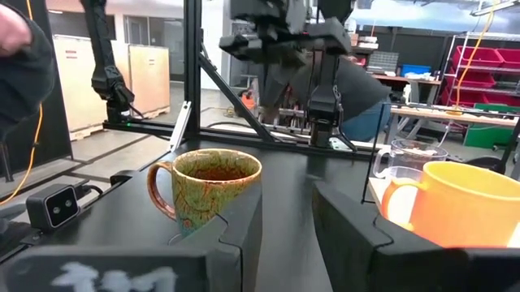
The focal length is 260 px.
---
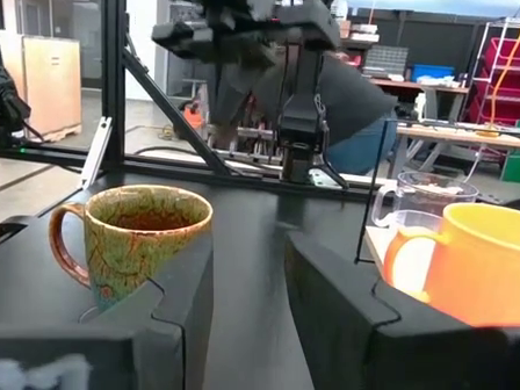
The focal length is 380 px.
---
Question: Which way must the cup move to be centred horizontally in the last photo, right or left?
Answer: left

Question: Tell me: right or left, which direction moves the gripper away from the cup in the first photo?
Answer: left

